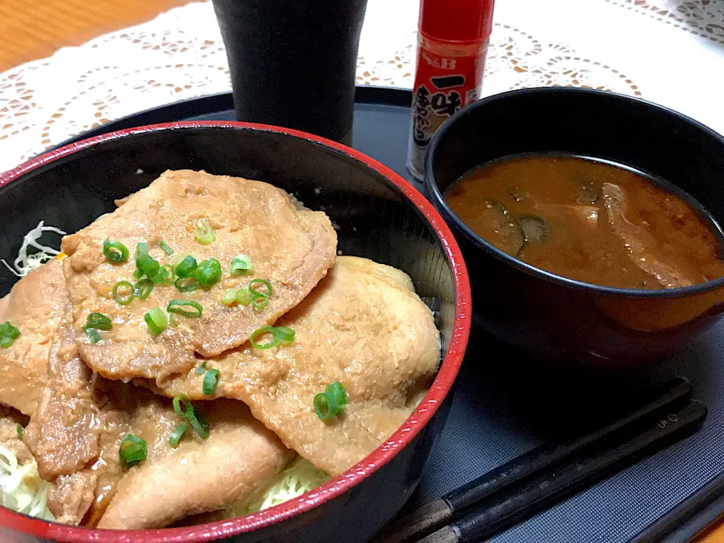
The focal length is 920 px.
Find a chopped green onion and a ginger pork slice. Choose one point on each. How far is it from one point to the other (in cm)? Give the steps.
Chopped green onion: pixel (191, 415), depth ≈ 28.6 cm
Ginger pork slice: pixel (329, 351), depth ≈ 30.5 cm
Gap across the image ≈ 4.7 cm
Depth gap = 30.5 - 28.6 = 1.9 cm
Distance = sqrt(gap across the image^2 + depth gap^2) = sqrt(4.7^2 + 1.9^2) = 5.1 cm
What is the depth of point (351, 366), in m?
0.30
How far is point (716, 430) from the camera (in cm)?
35.5
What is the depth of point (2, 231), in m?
0.34
